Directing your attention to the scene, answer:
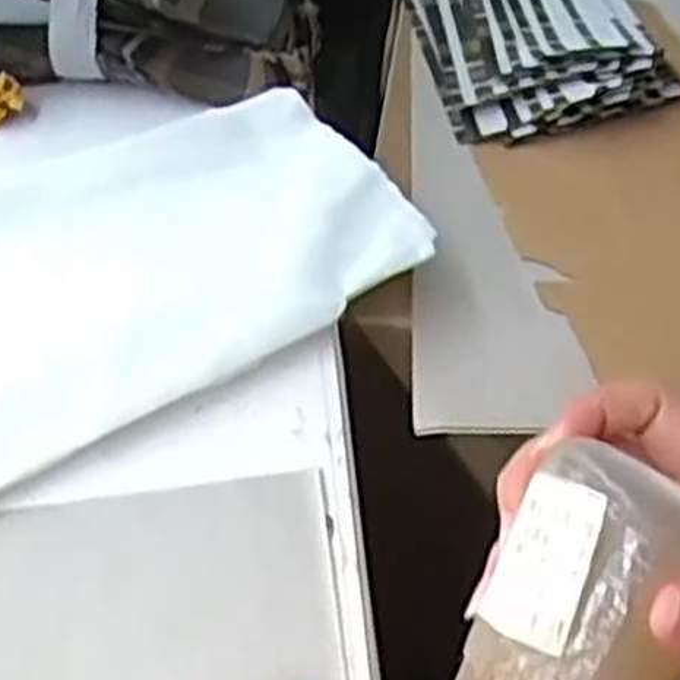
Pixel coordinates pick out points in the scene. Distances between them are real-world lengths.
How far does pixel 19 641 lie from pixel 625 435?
0.242m

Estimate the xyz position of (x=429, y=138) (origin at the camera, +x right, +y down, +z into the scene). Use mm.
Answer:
(60, -135, 704)

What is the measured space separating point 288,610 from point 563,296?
0.238 m

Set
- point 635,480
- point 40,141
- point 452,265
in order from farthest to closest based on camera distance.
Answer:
point 40,141 > point 452,265 > point 635,480

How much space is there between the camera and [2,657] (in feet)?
1.346

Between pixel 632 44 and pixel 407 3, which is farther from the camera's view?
pixel 407 3

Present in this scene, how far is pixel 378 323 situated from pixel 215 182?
0.118 metres

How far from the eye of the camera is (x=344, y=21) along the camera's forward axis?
62.58 inches

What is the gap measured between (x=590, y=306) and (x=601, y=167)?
11.9cm

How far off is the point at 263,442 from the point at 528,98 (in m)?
0.325

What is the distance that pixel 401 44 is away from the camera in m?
0.776

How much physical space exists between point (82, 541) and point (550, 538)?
224 mm

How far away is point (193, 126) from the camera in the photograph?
2.036 ft

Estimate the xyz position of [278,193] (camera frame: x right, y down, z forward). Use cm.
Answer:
(-3.3, -7.9, 57.3)

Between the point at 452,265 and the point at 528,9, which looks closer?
the point at 452,265

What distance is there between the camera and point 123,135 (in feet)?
2.095

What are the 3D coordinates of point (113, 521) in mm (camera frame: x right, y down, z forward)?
(-94, 75, 448)

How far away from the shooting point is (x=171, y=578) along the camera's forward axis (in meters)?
0.429

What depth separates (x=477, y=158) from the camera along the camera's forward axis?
0.672 metres

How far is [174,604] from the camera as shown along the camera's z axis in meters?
0.421

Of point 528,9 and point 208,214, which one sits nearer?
point 208,214

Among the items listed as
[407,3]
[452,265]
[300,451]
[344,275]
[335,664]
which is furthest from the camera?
[407,3]

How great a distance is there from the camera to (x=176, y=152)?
602 millimetres
